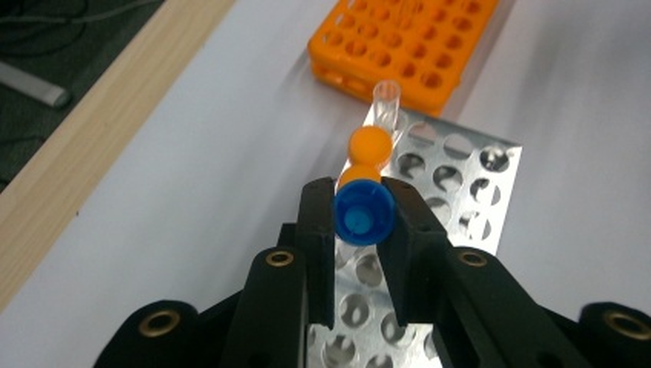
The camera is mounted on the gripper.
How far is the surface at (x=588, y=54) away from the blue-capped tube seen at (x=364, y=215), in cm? approximately 36.7 centimetres
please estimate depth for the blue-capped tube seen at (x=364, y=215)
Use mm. approximately 94 millimetres
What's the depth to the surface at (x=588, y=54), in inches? approximately 12.8 inches
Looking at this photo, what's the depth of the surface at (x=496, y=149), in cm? approximately 21.2 centimetres
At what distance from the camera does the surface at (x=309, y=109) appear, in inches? approximately 12.3 inches
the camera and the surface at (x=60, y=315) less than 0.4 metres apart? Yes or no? yes
